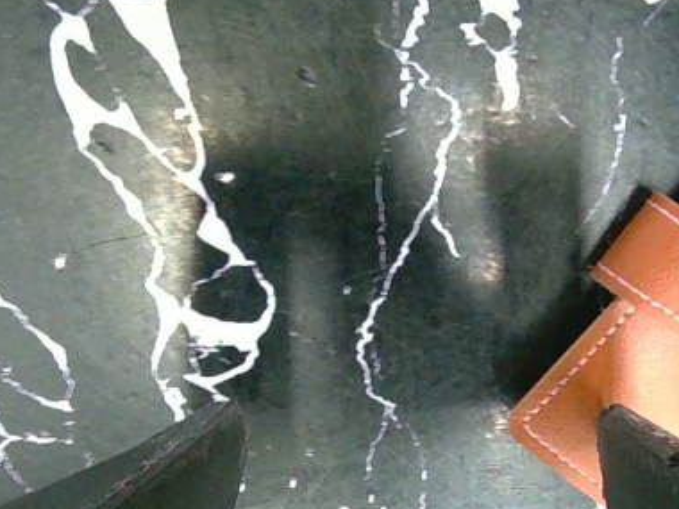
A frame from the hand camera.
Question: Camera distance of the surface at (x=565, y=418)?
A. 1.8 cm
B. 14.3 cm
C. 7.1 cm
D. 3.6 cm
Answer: B

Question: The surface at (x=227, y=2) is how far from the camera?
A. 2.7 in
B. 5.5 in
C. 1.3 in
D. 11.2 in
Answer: B

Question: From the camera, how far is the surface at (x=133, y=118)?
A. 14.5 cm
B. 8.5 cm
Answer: A

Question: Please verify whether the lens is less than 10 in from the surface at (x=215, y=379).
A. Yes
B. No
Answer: A

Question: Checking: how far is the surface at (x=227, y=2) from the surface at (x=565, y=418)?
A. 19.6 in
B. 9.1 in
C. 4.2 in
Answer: C

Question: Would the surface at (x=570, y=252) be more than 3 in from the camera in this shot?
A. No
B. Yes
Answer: B

